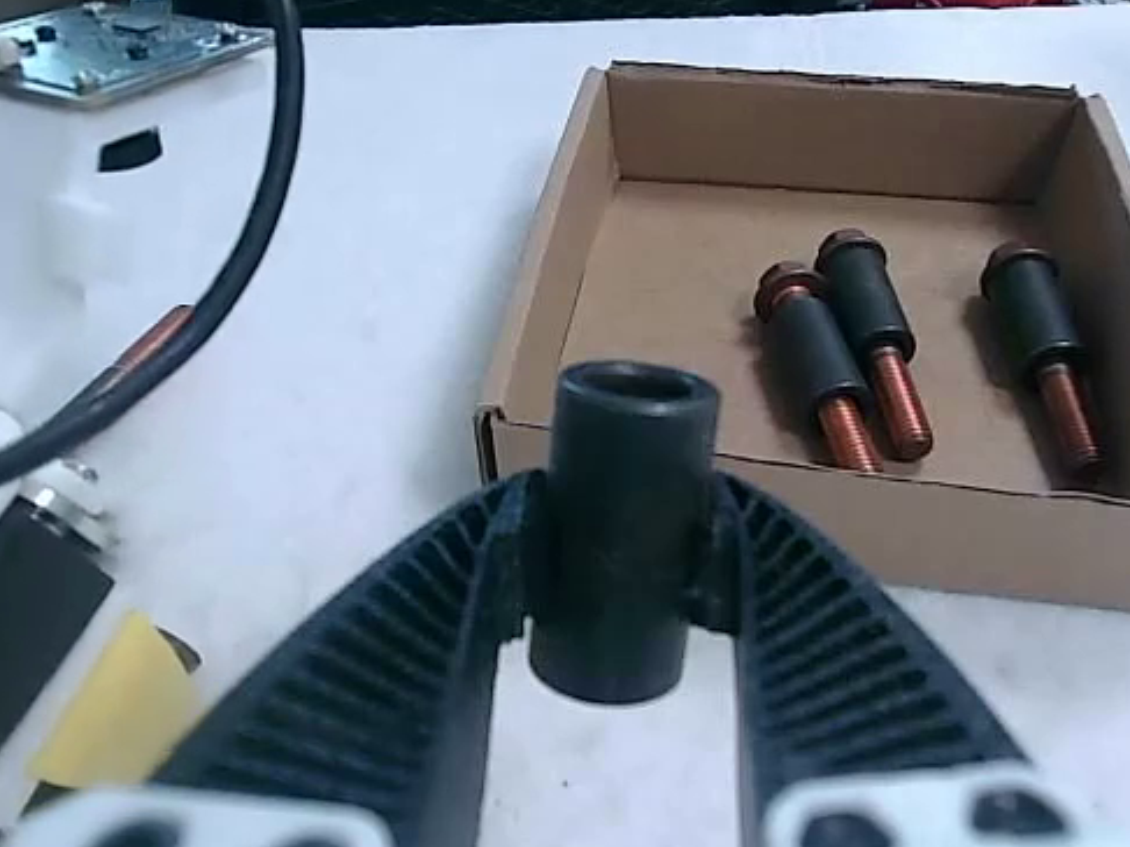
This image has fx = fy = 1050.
**Width of the black sleeve at pixel (621, 480) please. Use cm. No need to be exact. Number only.**
2

**Order the cardboard box at pixel (875, 529) and the black sleeve at pixel (621, 480) by distance to the camera: which is closest?**
black sleeve

**What is the maximum extent of the black sleeve at pixel (621, 480)? Use cm. No need to be exact. Number only.**
4

**Next, the distance between the black sleeve at pixel (621, 480) and the cardboard box at pixel (875, 529). Use cm. No need to be exact. Number only.**
12

